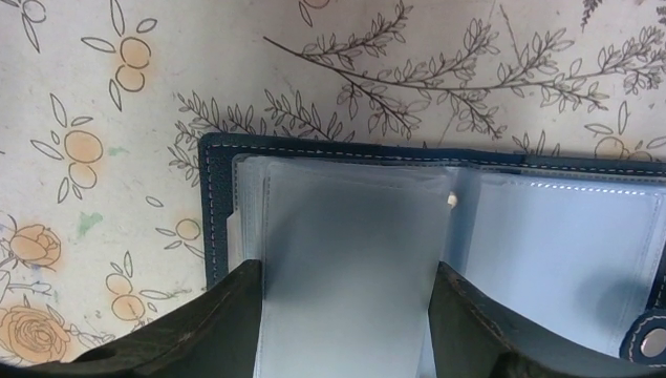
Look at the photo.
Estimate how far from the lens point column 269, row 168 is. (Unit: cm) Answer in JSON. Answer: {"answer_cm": 13.8}
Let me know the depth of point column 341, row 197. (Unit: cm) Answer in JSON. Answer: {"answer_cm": 13.7}
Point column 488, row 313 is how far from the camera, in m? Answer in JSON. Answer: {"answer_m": 0.096}
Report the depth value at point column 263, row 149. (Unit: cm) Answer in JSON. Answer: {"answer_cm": 14.7}
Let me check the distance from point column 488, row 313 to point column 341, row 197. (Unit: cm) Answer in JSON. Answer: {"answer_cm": 5.7}
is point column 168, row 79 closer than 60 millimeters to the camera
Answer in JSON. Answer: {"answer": false}
